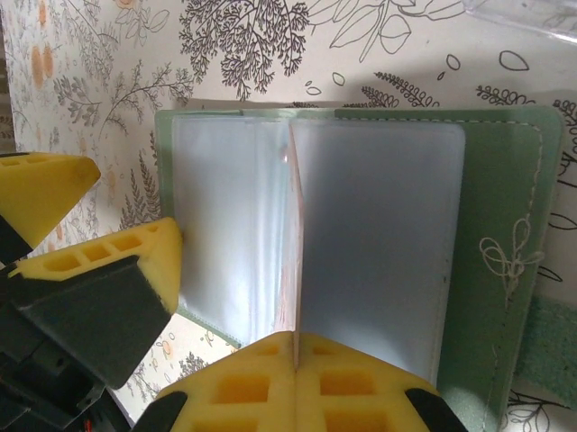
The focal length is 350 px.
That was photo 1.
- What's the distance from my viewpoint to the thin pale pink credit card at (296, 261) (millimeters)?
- about 122mm
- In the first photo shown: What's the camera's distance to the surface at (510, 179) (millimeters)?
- about 80mm
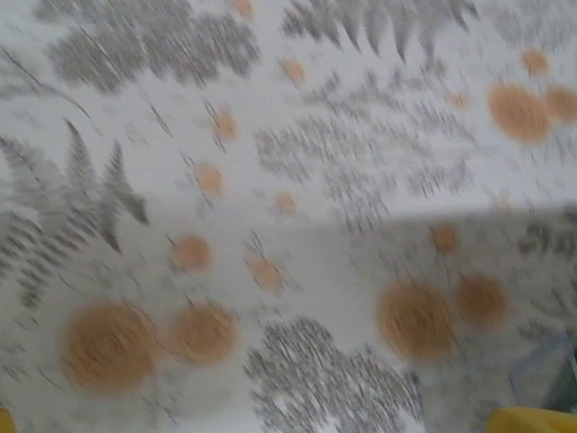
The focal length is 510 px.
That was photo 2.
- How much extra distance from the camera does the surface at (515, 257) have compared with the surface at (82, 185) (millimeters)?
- about 45mm
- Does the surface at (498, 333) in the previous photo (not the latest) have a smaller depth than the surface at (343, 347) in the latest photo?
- yes
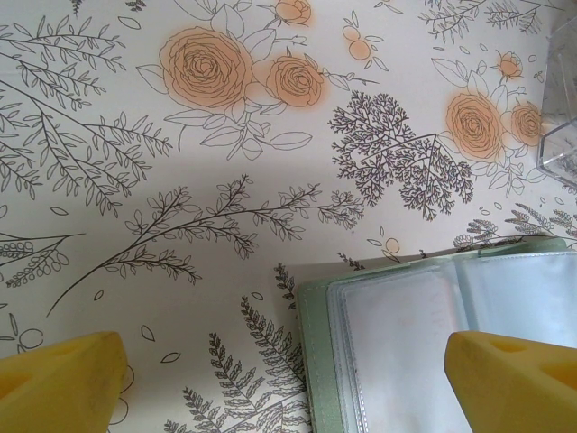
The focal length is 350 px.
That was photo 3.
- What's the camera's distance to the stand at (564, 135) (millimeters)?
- about 218mm
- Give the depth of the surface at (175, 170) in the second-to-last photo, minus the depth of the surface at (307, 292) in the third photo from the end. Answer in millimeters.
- 143mm
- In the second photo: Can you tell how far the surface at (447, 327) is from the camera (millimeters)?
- about 260mm
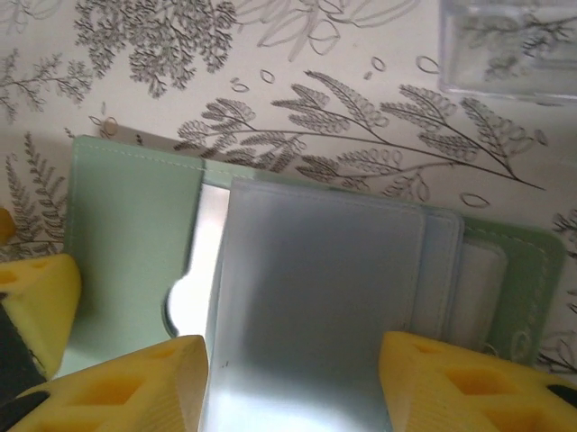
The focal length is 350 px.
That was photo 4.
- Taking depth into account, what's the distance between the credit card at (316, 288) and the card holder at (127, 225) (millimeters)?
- about 73mm
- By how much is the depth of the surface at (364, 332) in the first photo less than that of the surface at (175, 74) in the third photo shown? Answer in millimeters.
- 43mm
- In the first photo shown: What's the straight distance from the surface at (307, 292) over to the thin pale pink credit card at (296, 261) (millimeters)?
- about 11mm
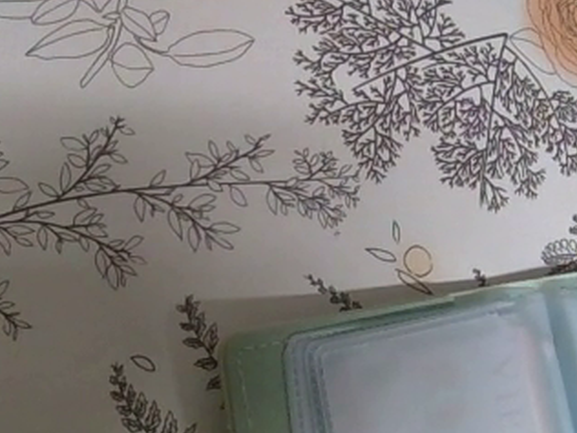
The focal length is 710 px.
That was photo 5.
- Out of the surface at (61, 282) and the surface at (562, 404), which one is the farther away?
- the surface at (562, 404)
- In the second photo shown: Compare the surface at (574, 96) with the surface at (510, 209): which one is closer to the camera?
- the surface at (510, 209)
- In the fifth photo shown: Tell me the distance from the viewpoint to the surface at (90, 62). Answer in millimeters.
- about 147mm
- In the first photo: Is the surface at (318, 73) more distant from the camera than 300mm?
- no
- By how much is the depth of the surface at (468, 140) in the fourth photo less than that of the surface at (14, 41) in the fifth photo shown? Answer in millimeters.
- 53mm
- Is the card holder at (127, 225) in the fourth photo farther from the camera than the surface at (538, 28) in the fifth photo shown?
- no
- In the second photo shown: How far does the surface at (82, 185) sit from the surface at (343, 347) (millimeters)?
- about 149mm
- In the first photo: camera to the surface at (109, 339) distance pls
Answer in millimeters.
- about 130mm
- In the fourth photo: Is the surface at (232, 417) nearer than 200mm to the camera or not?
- yes
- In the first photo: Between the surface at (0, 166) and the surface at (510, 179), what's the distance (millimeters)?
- about 229mm
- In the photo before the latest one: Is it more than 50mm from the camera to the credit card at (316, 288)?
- yes
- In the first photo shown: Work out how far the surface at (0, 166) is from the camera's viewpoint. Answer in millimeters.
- about 184mm
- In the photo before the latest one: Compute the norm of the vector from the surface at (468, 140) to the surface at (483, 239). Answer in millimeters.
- about 25mm
